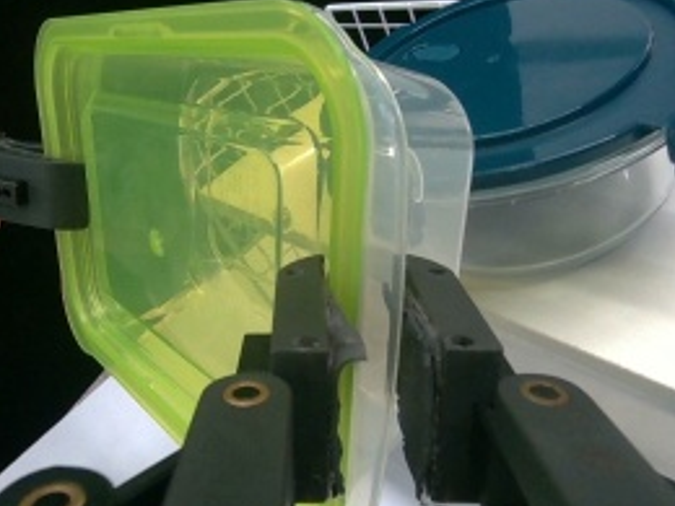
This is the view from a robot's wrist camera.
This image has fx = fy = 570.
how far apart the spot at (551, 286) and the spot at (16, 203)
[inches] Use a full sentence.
As the crow flies, the spot at (551, 286) to the spot at (16, 203) is 7.7 inches.
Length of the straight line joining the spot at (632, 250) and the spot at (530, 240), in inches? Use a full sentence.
distance from the spot at (632, 250) to the spot at (530, 240) is roughly 1.6 inches
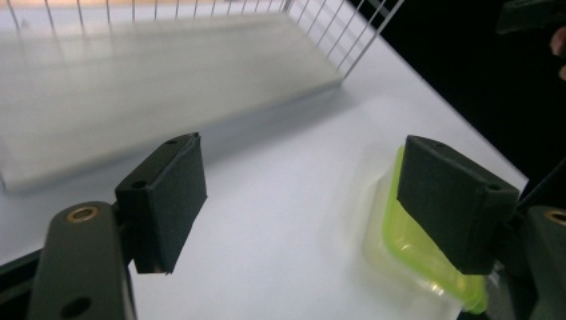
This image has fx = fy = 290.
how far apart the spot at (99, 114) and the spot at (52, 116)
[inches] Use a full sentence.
As the crow flies, the spot at (99, 114) to the spot at (52, 116) is 1.3 inches.
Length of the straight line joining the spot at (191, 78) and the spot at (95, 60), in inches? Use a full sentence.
distance from the spot at (191, 78) to the spot at (95, 60) is roughly 3.5 inches
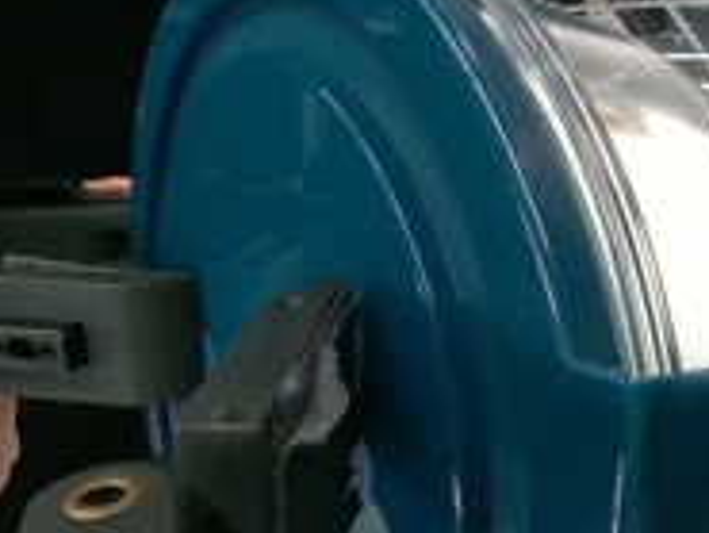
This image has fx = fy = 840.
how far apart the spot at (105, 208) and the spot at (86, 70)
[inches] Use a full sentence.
As the crow flies, the spot at (105, 208) to the spot at (86, 70) is 39.1 inches.
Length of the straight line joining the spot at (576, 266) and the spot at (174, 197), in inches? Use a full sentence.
distance from the spot at (576, 266) to the spot at (174, 197) is roughly 5.1 inches
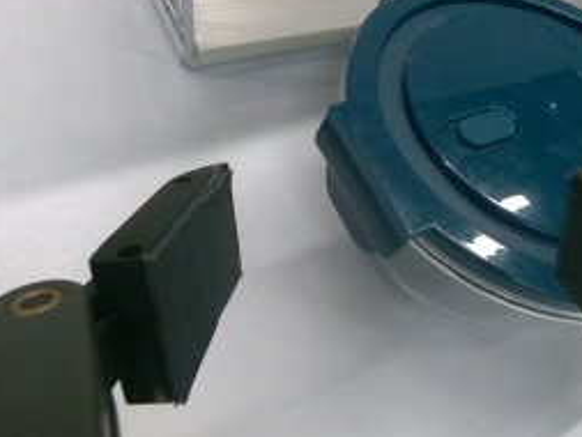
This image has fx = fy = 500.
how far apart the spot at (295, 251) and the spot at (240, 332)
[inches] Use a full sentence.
As the crow flies, the spot at (295, 251) to the spot at (240, 332) is 1.5 inches.
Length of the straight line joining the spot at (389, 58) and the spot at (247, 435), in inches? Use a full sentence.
distance from the spot at (389, 58) to the spot at (247, 435) is roughly 5.3 inches
